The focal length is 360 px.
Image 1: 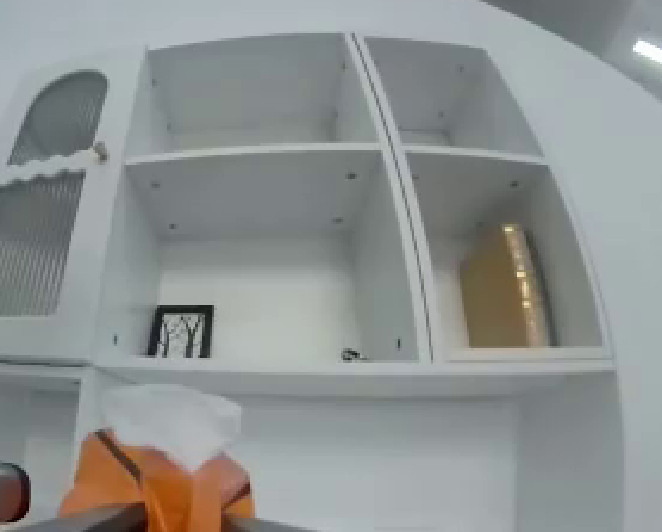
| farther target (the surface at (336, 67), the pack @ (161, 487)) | The surface at (336, 67). |
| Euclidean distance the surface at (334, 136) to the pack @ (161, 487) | 83.0 cm. |
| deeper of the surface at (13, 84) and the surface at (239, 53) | The surface at (13, 84). |
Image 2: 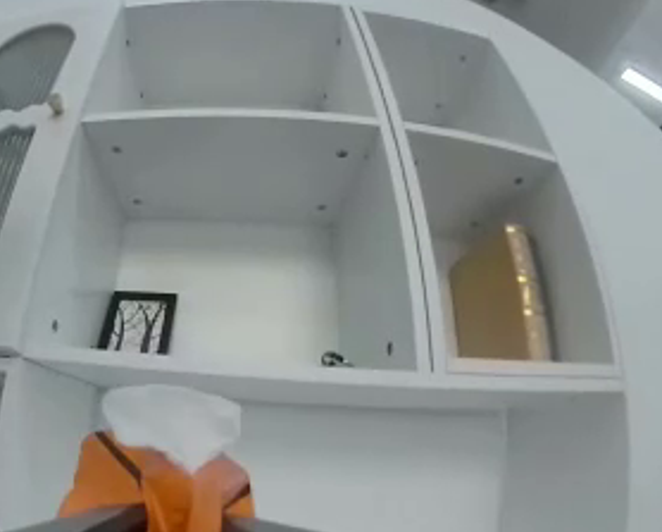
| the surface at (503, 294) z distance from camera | 55.9 cm. |
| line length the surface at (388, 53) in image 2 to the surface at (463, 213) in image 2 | 32.4 cm. |
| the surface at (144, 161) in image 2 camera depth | 46.2 cm. |
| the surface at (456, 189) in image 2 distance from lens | 59.9 cm. |
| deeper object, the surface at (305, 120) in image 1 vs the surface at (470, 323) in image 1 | The surface at (305, 120) in image 1. |
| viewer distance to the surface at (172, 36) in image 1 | 101.8 cm. |
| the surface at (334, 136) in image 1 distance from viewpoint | 83.3 cm. |
